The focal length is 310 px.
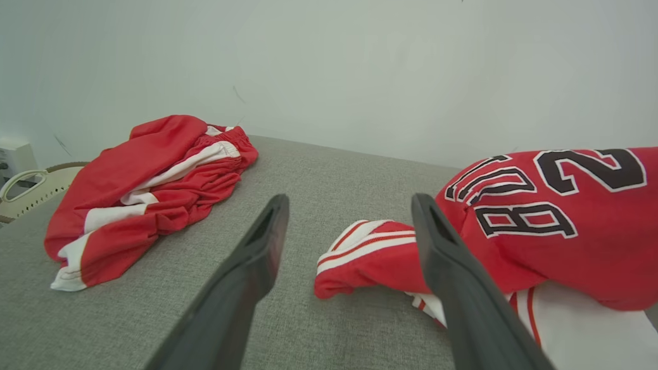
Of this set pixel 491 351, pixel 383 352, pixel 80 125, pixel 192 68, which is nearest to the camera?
pixel 491 351

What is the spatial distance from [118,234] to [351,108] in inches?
17.12

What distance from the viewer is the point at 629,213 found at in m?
0.20

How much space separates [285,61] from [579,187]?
0.48 meters

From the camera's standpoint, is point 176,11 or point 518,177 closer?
point 518,177

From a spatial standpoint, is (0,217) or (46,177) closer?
(0,217)

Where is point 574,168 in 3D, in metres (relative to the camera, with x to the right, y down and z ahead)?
(0.174, -0.012, 0.210)

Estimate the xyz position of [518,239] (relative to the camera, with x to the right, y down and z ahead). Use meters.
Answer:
(0.123, 0.036, 0.197)

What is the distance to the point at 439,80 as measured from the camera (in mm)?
527

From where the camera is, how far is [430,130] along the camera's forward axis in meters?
0.57

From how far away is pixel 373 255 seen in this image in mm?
185

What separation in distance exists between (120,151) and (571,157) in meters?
0.37

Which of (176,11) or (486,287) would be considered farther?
(176,11)

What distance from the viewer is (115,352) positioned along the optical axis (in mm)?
180

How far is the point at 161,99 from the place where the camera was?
0.61 metres

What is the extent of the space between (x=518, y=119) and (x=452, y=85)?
137 mm

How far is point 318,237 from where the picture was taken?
0.26m

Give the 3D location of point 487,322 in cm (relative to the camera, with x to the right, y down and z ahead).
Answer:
(3.3, 2.8, 6.3)

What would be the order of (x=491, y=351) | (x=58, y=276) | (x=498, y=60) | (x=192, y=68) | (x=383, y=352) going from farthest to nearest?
(x=192, y=68)
(x=498, y=60)
(x=58, y=276)
(x=383, y=352)
(x=491, y=351)

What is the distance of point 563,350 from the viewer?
7.54 inches

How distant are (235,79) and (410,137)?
34.5 centimetres

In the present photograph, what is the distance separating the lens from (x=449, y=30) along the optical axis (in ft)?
1.61

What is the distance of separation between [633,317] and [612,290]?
0.135 ft
